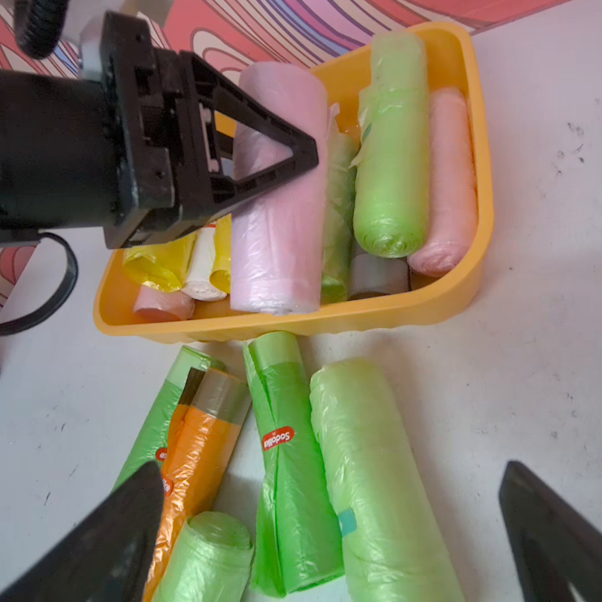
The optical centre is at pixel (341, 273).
<question>State the position of the red label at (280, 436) relative to the fingertips of the gripper as x, y, z values in cm, with the camera axes being x right, y down, z forward.</question>
<answer>-3.3, 4.8, 14.4</answer>
<question>From the spot where the gripper fingertips meet, where is the pale green roll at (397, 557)? I want three numbers in cm, along the camera axes x right, y down, z forward.</question>
<answer>3.3, 8.0, 8.6</answer>
